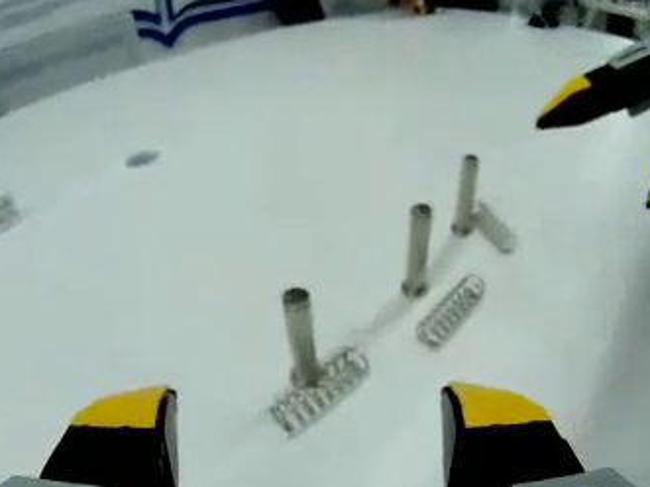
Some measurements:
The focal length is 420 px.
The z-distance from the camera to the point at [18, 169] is 433 millimetres.
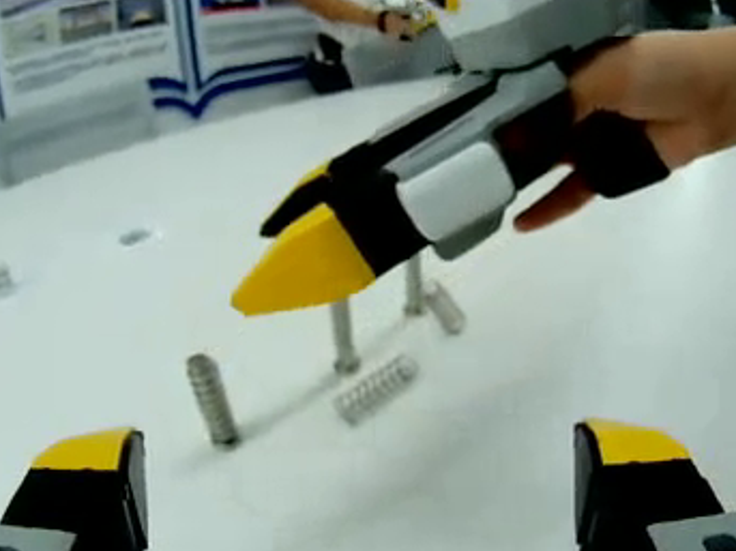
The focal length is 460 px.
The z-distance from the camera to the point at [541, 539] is 165 millimetres.
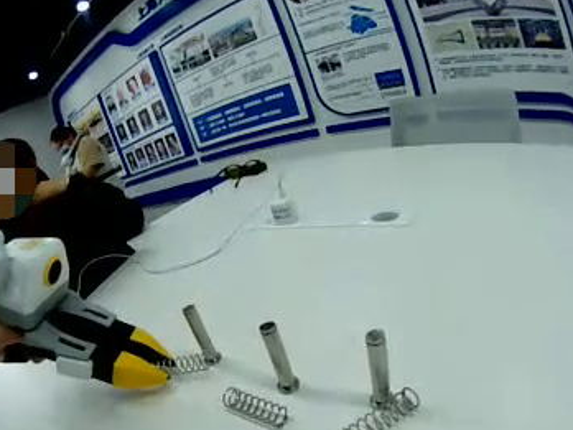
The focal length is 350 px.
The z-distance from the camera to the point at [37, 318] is 223 millimetres.
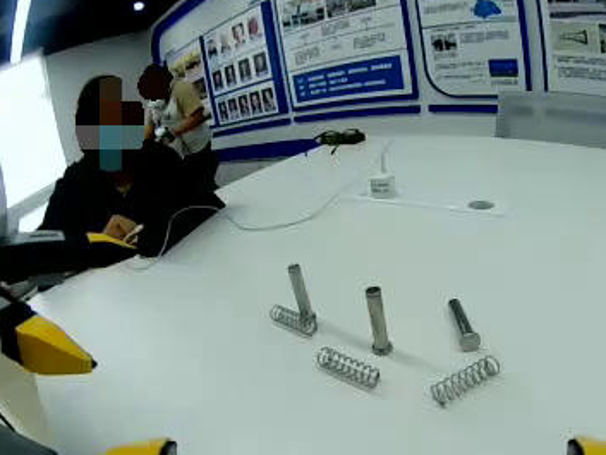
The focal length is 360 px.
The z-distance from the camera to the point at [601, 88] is 1376 millimetres.
